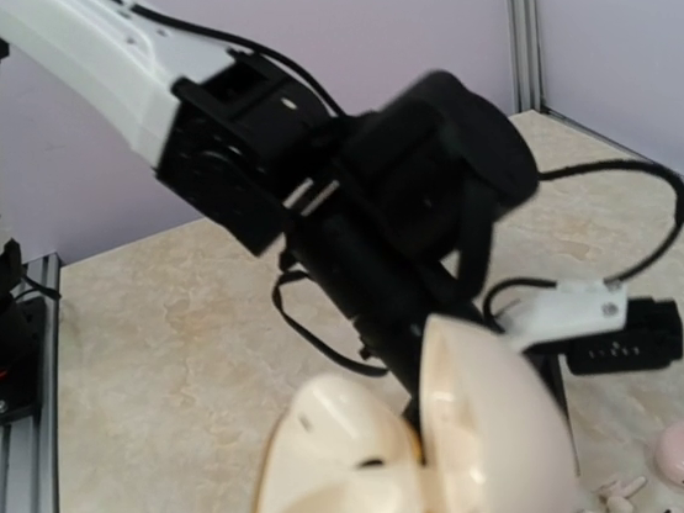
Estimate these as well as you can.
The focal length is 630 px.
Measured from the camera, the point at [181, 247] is 74.7cm away.
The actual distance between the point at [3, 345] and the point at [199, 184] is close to 39.8cm.
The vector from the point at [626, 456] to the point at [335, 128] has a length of 28.8cm.
